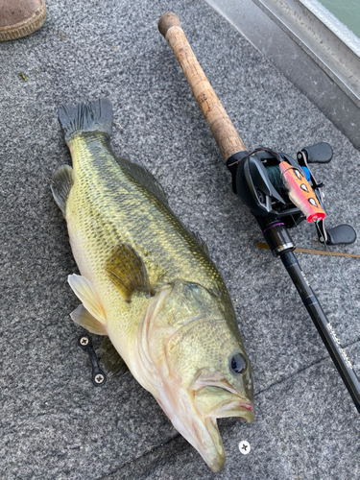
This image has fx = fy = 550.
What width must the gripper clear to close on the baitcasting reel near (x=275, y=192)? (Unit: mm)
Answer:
98
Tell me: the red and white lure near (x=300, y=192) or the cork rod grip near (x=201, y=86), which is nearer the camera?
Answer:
red and white lure
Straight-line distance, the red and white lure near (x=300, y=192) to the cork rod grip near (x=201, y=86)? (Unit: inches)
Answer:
7.7
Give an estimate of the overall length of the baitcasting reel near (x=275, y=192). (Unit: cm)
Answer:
14.3
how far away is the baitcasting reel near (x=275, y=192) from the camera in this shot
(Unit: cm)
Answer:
51.8
